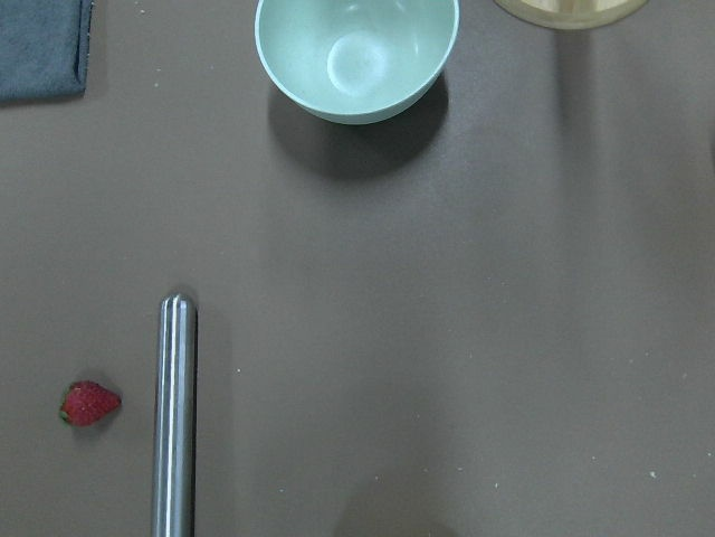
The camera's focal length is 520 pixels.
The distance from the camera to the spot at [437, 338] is 35.2 cm.
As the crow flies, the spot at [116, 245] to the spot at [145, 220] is 2.9 cm.
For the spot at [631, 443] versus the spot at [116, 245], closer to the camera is the spot at [631, 443].
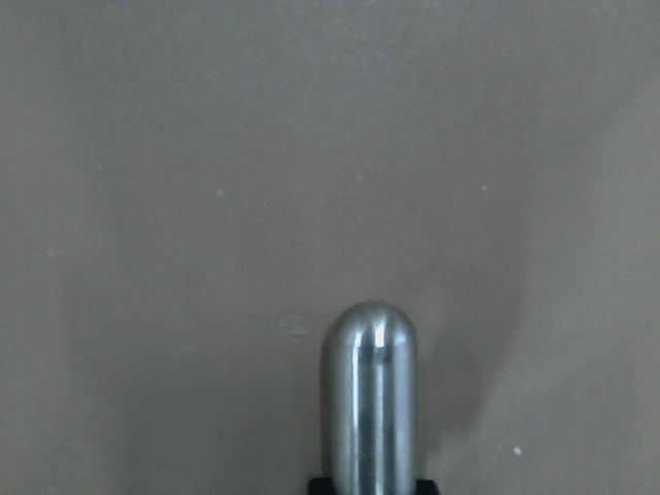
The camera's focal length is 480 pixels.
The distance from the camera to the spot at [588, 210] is 14.2 cm.
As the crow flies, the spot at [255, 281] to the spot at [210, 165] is 3.6 cm.
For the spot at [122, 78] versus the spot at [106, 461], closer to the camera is the spot at [122, 78].
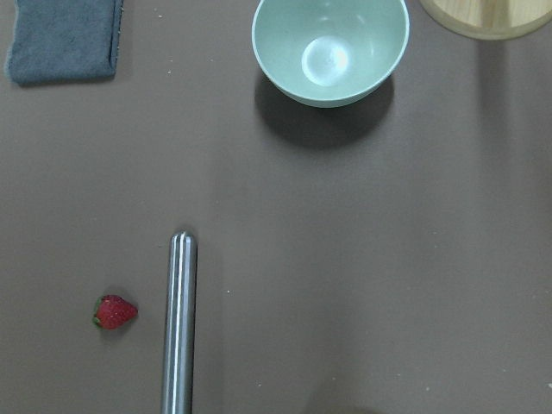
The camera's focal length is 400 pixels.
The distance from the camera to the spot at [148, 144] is 40.6 cm.
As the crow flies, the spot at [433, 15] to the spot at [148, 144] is 30.9 cm.
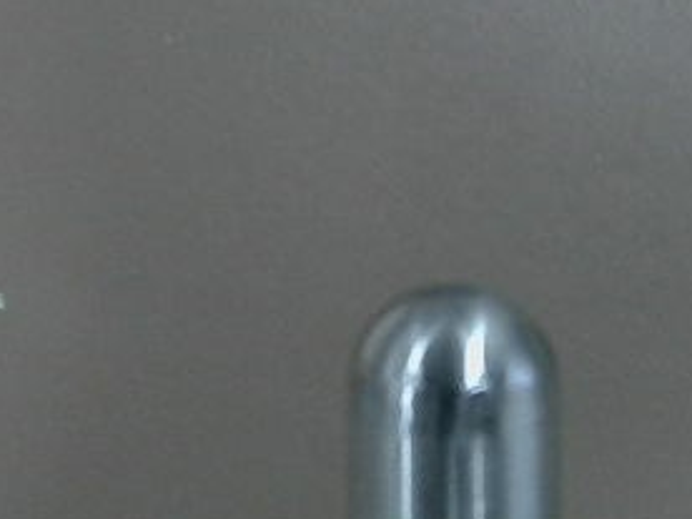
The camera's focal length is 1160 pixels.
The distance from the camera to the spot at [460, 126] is 29.6 cm.
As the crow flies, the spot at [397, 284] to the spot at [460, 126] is 4.4 cm.
